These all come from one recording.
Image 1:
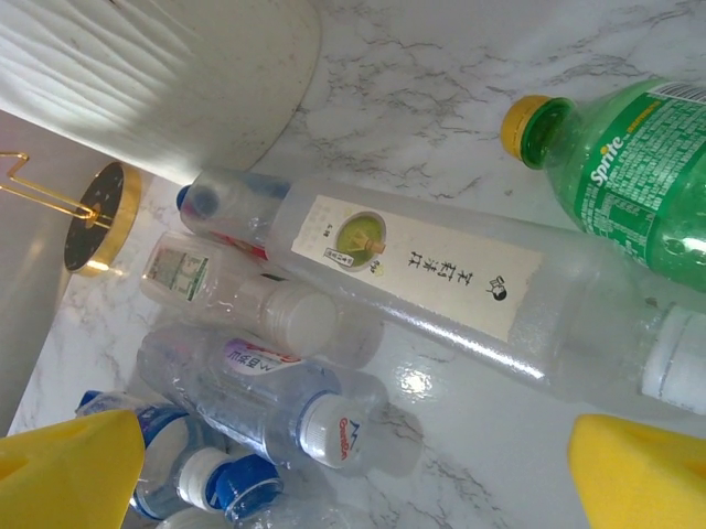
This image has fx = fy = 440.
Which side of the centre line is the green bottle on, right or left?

right

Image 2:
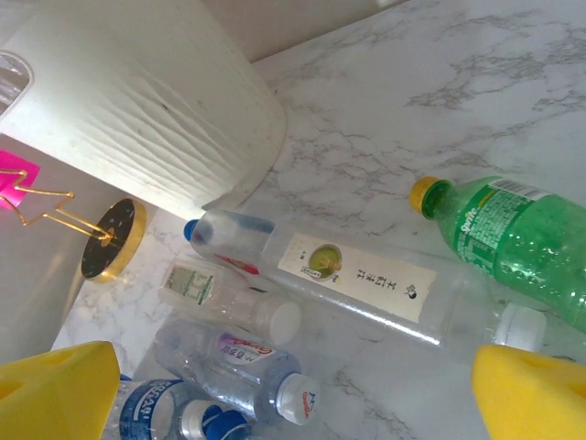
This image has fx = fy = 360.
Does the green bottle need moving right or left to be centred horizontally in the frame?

left

